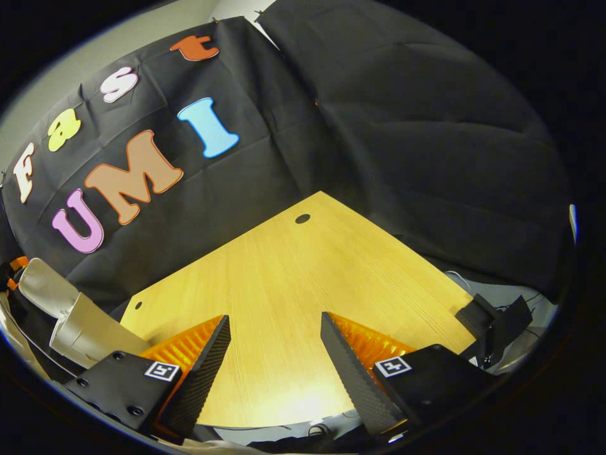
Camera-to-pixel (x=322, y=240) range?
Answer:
23.6 in
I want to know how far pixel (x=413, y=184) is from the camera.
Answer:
29.3 in
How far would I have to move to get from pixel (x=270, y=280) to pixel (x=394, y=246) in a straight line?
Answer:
12.9 in
